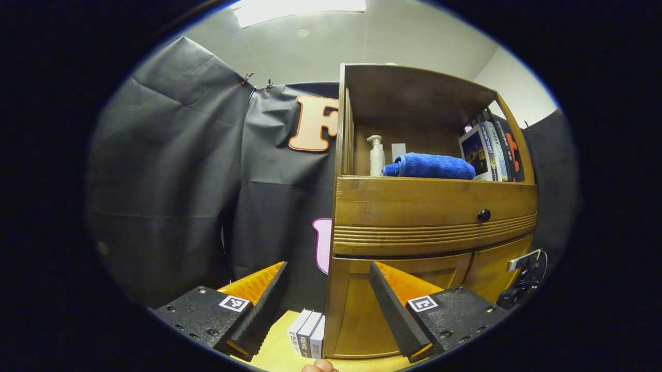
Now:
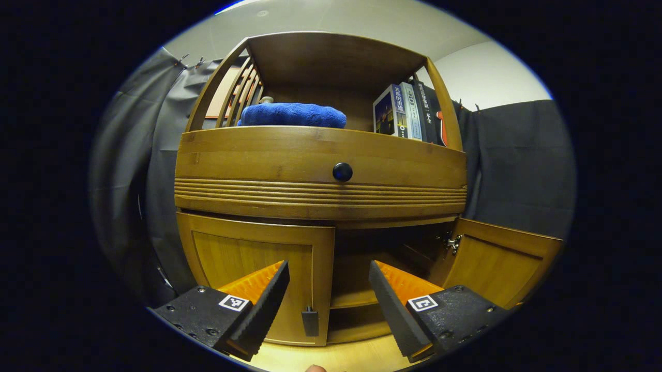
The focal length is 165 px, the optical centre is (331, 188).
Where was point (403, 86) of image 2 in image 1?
[487, 124]
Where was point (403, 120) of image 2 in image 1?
[493, 159]
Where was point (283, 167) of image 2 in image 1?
[448, 214]
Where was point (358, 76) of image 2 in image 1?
[441, 111]
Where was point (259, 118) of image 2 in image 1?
[419, 170]
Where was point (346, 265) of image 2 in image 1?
hidden
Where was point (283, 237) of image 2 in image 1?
[441, 267]
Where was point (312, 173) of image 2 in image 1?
[466, 218]
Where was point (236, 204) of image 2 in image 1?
[412, 247]
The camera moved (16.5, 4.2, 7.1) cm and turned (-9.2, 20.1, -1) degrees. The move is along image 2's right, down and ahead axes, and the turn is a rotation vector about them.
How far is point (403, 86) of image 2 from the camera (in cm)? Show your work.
In image 1: (487, 124)
Lens distortion: too large to triangulate
Depth by eye ≈ 35.5 cm
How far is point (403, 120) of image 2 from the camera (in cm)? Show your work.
In image 1: (493, 159)
Lens distortion: too large to triangulate
Depth by eye ≈ 35.7 cm
